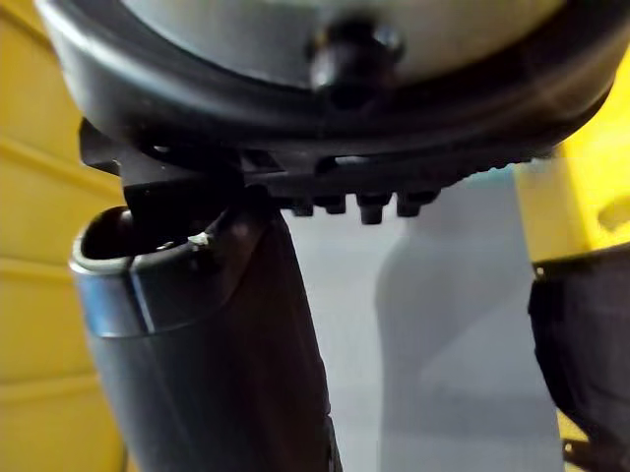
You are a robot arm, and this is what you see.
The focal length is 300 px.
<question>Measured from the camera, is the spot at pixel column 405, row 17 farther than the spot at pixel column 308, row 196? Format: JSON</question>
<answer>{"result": false}</answer>
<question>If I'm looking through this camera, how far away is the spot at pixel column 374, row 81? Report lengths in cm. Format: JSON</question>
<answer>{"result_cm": 5.5}</answer>
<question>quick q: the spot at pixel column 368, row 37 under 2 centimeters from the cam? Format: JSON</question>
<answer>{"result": false}</answer>
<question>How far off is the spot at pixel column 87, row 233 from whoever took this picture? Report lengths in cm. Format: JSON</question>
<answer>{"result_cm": 6.2}</answer>
